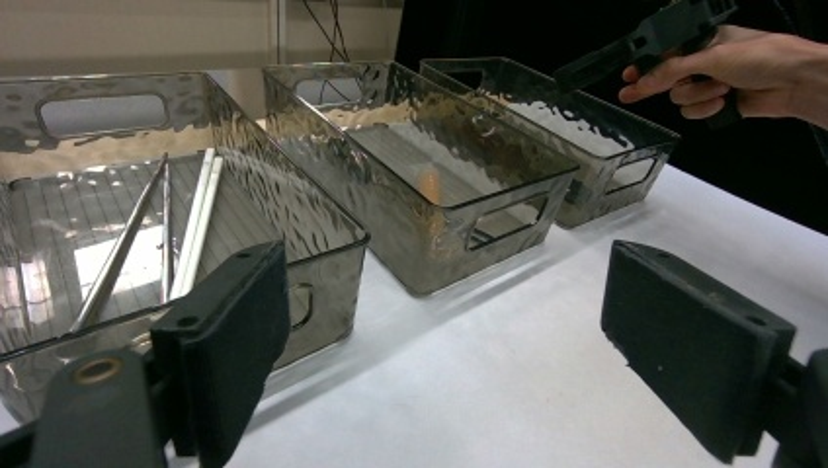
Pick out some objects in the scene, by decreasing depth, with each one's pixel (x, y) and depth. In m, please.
gray transparent plastic bin: [446, 190]; 0.415 m
orange object: [428, 182]; 0.391 m
gray transparent plastic bin: [620, 155]; 0.363 m
gray transparent plastic bin: [77, 155]; 0.339 m
white stick: [206, 209]; 0.313 m
white stick: [186, 252]; 0.275 m
silver metal rod: [166, 281]; 0.262 m
silver metal rod: [100, 293]; 0.250 m

